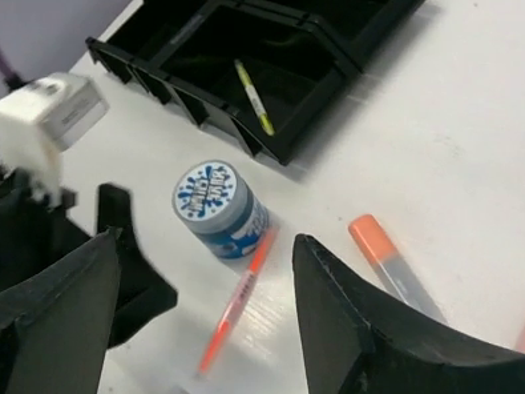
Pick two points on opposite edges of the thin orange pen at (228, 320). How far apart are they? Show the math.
Physical size ≈ 14.0 cm
Opposite edges: (202, 374), (275, 229)
Size in pixels = √((275 - 202)² + (374 - 229)²) = 162 px
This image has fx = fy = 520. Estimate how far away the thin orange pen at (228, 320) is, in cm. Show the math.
Depth = focal length × physical size / size in pixels = 520 × 14.0 / 162 = 44.9 cm
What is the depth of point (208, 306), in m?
0.463
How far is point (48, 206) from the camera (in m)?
0.295
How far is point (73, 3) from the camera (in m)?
0.792
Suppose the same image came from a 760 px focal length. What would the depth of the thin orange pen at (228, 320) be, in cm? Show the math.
Depth = focal length × physical size / size in pixels = 760 × 14.0 / 162 = 65.7 cm
